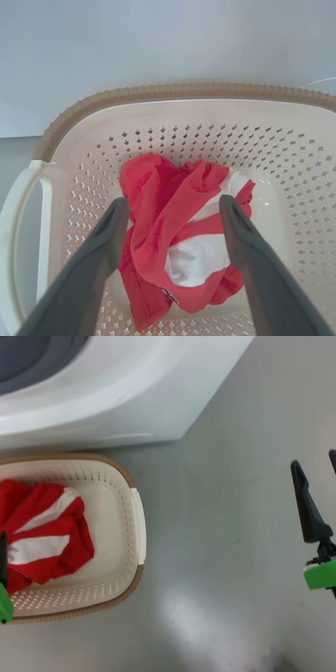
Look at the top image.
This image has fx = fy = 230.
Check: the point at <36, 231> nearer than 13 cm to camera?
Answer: no
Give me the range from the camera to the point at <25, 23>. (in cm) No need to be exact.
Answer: approx. 16 cm
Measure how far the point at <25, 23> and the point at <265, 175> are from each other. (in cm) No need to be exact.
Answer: approx. 28 cm
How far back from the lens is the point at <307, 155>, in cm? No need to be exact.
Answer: approx. 23 cm
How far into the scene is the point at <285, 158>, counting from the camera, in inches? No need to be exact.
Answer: approx. 10 in
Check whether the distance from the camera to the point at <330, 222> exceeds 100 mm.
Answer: yes
